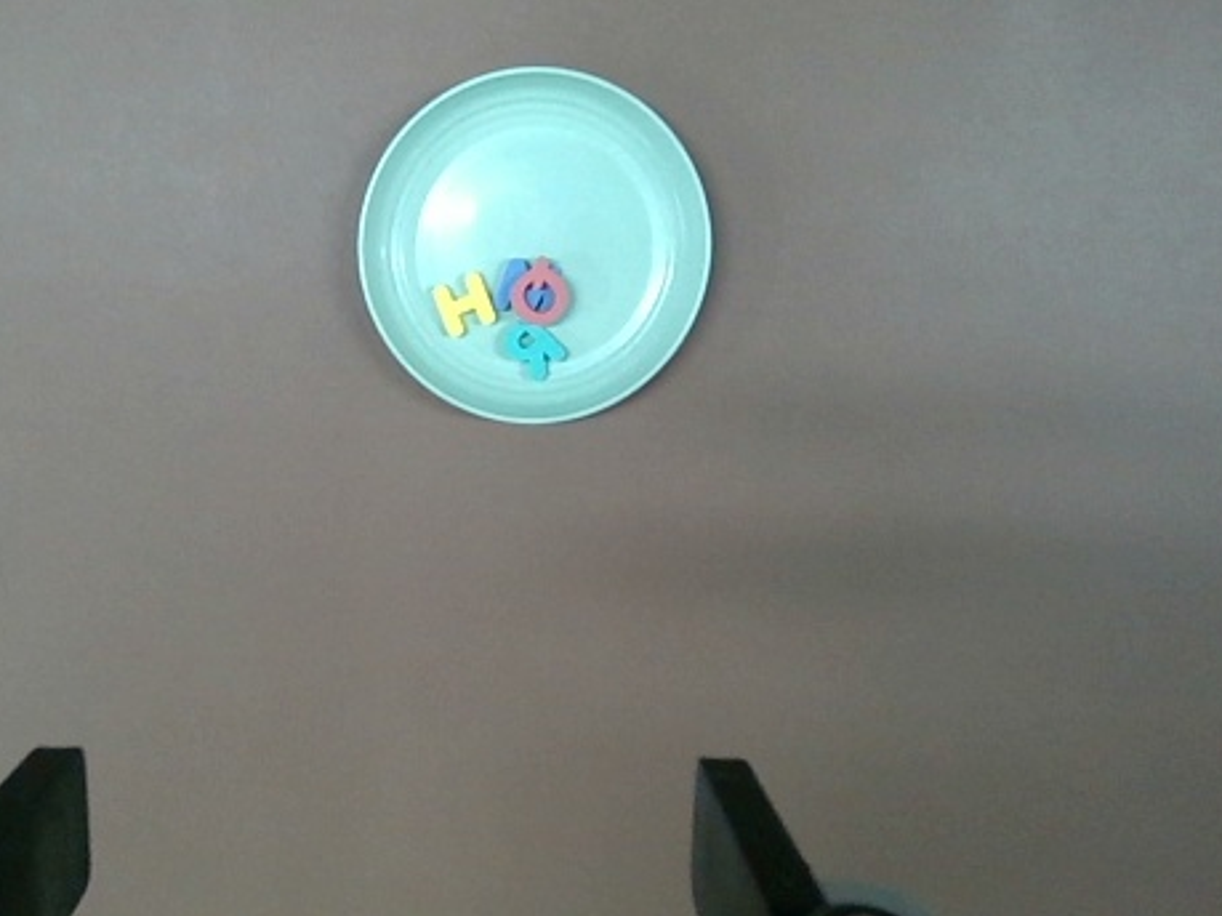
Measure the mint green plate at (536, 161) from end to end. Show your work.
True size ≈ 20.0 cm
Edges: (533, 67), (533, 422)
Size in the image = 422 - 67 = 355 px
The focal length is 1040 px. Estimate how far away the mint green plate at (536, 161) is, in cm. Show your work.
Depth = focal length · true size / size in the image = 1040 · 20.0 / 355 = 58.6 cm
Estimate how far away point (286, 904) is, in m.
0.687
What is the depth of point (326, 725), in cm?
66.5
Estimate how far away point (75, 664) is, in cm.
67.1
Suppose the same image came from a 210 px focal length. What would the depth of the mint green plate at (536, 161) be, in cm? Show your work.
Depth = focal length · true size / size in the image = 210 · 20.0 / 355 = 11.8 cm
